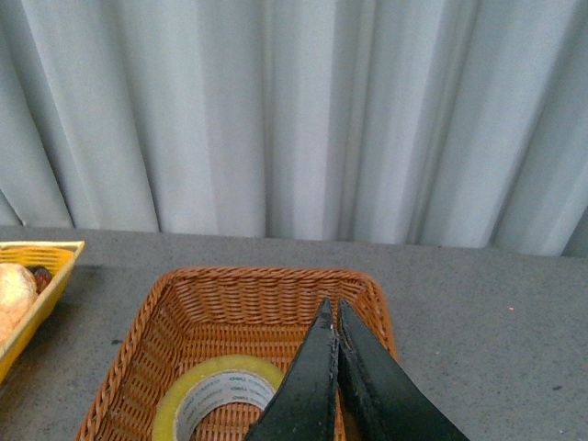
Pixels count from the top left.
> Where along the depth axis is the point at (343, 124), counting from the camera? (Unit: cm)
approximately 50.6 cm
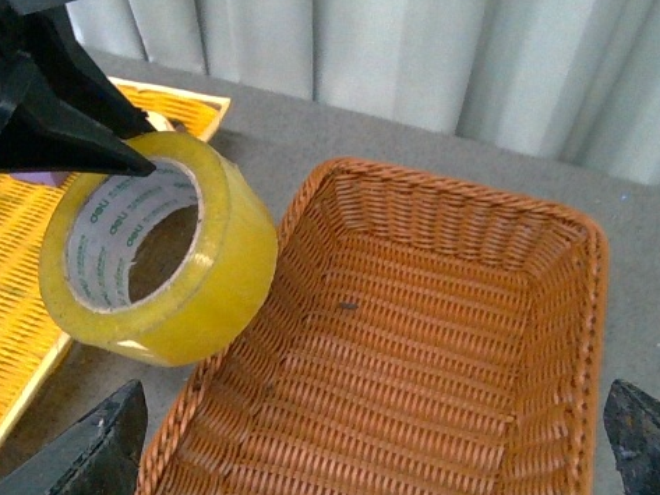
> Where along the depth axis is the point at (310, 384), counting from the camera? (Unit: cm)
approximately 40.6 cm
